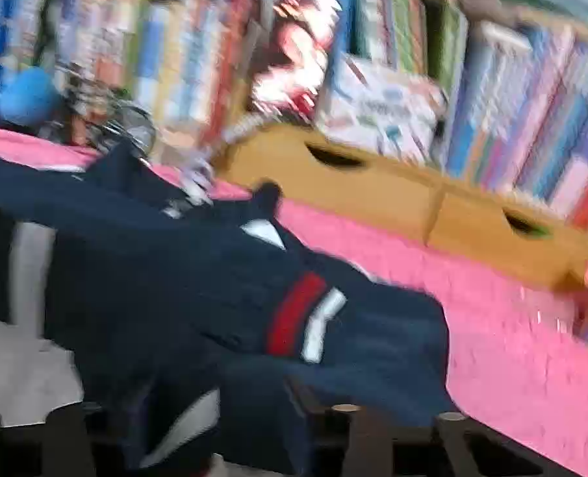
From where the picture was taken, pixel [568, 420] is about 12.1 inches away.
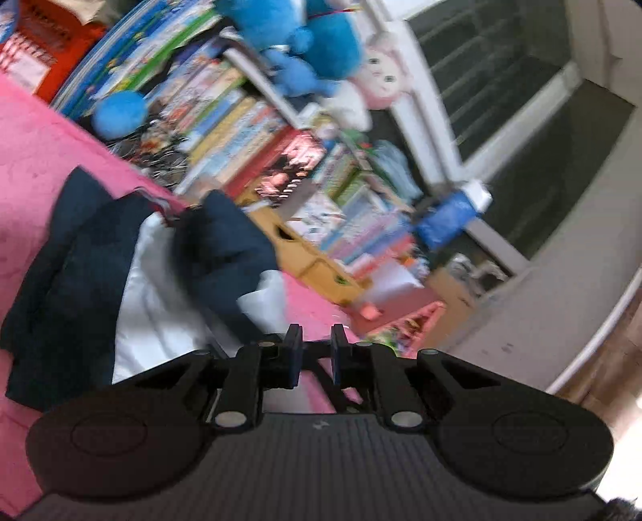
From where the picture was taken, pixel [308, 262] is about 26.7 inches away.
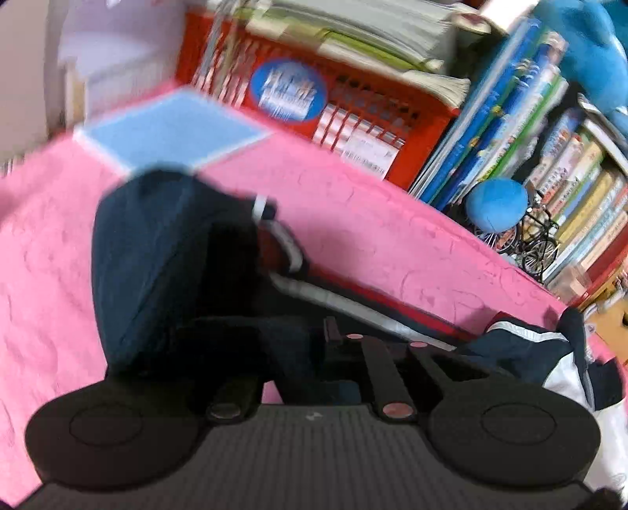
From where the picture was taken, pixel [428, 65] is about 7.6 inches away.
